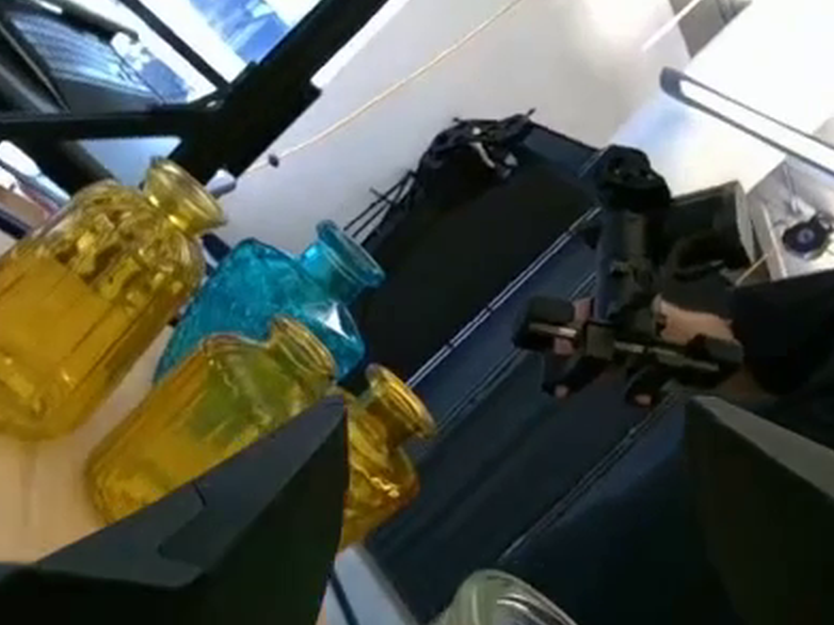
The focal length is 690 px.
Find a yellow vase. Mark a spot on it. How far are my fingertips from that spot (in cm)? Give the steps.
Where the fingertips would meet: at (516, 424), depth ≈ 11.0 cm
Yellow vase: at (35, 340), depth ≈ 23.6 cm
Ahead = object depth − fingertip depth = 23.6 − 11.0 = 12.6 cm
Right of the fingertips ≈ -15.4 cm
Down from the fingertips ≈ -0.6 cm
Distance = √(ahead² + right² + down²) = √(12.6² + (-15.4)² + (-0.6)²) = 19.9 cm
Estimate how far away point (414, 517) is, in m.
2.743
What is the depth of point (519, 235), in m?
3.056
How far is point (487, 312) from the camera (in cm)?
308.9
